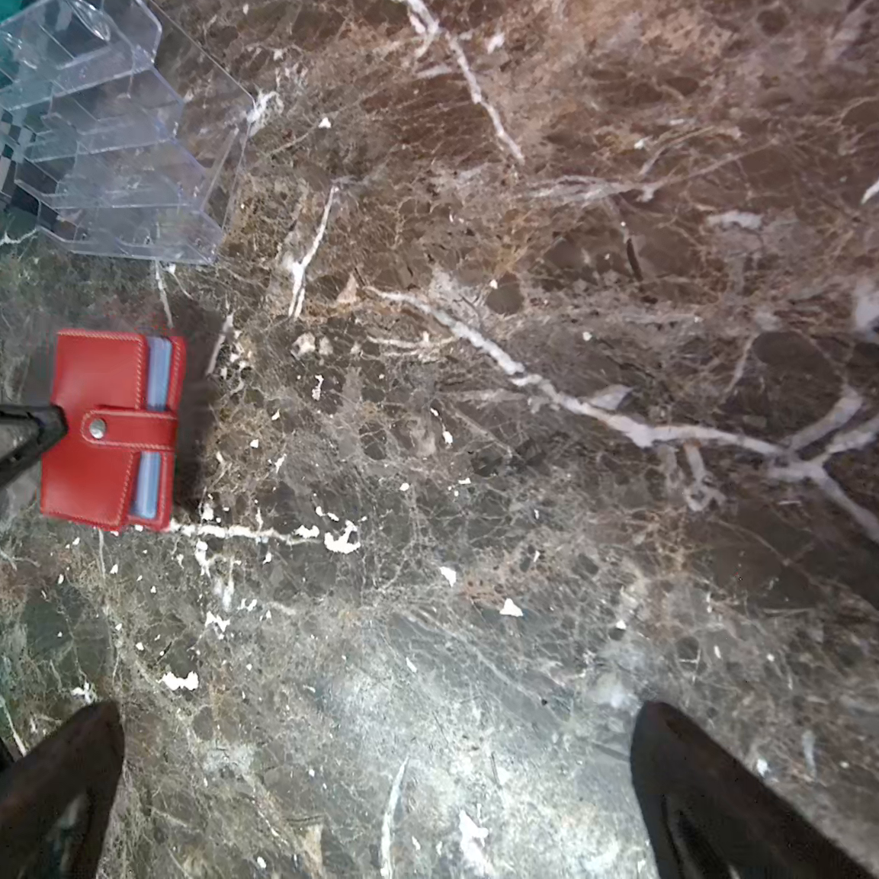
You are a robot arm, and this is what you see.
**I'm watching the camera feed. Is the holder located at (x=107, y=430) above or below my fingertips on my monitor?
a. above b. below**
a.

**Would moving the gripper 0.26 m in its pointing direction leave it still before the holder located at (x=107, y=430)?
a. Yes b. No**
b.

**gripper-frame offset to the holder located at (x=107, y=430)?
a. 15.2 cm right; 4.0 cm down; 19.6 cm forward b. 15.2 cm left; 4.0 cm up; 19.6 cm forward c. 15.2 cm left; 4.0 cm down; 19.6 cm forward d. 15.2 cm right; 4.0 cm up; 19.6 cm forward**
c.

